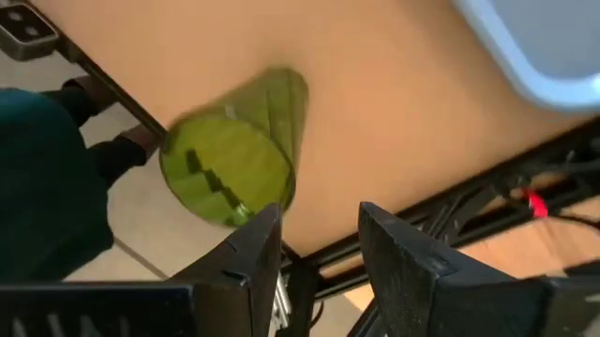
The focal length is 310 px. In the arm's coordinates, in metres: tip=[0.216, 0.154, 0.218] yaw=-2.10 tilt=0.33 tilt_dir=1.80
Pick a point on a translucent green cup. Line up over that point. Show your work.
Translucent green cup: at (230, 151)
Going straight down, the gripper lands at: (366, 60)
Gap right in the picture: about -0.081 m
Gap up in the picture: about -0.030 m
Picture right, in the arm's axes = (cos(yaw), sin(yaw)) = (cos(-2.10), sin(-2.10)) = (-0.505, -0.863)
Picture up, in the arm's axes = (-sin(yaw), cos(yaw)) = (0.863, -0.505)
Move = gap right * picture right + gap up * picture up = -0.081 * (-0.505, -0.863) + (-0.030) * (0.863, -0.505) = (0.015, 0.085) m
Target = tip + move = (0.216, 0.154) + (0.015, 0.085) = (0.231, 0.239) m
Length of the move = sqrt(0.015^2 + 0.085^2) = 0.086 m
Lined up before the move (within 0.02 m)? 0.086 >= 0.02, so no
